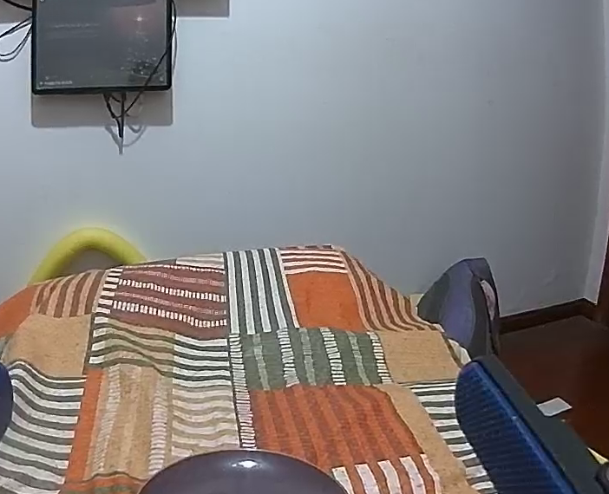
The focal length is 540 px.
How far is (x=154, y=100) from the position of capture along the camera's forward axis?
1.443 metres

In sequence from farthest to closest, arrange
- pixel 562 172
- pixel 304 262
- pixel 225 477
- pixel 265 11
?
pixel 562 172
pixel 265 11
pixel 304 262
pixel 225 477

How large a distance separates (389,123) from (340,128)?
0.176 meters

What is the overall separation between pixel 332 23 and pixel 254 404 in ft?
4.233

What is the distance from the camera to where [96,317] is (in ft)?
2.320

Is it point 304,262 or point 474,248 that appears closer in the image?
point 304,262

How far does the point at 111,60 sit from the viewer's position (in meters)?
1.298

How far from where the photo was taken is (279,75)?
60.85 inches

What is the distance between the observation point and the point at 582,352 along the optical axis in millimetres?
1957

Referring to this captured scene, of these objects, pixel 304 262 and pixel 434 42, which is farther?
pixel 434 42

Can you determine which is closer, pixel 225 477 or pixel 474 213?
pixel 225 477

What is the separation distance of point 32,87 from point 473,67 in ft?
4.764

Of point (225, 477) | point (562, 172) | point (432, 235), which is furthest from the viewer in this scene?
point (562, 172)

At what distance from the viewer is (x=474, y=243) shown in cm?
196.5

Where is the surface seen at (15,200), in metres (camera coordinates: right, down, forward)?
(-0.832, -0.126, 1.377)

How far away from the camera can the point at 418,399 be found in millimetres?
637

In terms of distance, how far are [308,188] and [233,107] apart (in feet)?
1.139

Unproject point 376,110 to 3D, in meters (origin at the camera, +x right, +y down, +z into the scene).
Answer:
(0.238, -0.437, 1.681)

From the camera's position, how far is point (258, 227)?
1652 mm

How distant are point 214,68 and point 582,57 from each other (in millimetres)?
1554

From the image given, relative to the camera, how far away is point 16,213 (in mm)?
1390

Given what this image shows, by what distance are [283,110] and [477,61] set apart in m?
0.760

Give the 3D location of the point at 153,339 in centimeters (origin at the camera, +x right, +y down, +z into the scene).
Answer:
(-20.5, 12.9, 70.6)
